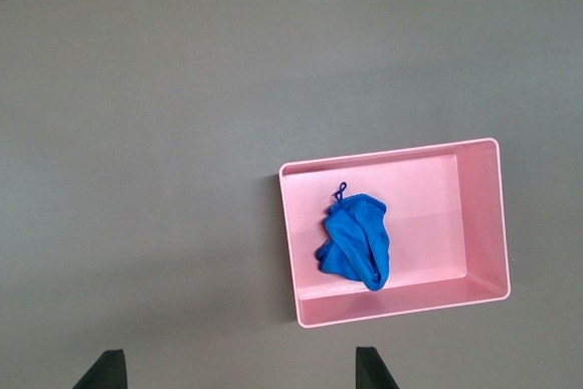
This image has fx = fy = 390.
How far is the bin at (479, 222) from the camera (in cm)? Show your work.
Real size: about 32.7 cm
Edges: (288, 246), (503, 218)
Size in the image = sqrt((503 - 288)^2 + (246 - 218)^2) = 217 px
Distance from the camera = focal length * real size / size in the image = 390 * 32.7 / 217 = 58.8 cm
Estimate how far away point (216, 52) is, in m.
0.625
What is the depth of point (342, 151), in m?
0.644
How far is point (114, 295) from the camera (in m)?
0.650
